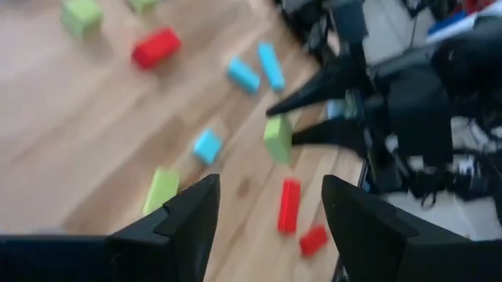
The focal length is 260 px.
[request] Would a 10 mm slot accommodate the teal cube @ (208, 144) widthwise? Return JSON.
[reply] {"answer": false}
[request] Which lies at a shorter distance from the camera: the yellow-green block @ (278, 134) or the green block @ (81, 12)? Return JSON.
[reply] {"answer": "yellow-green block"}
[request] What's the camera's distance to the teal cube @ (208, 144) in mm? Return JSON.
[reply] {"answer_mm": 350}
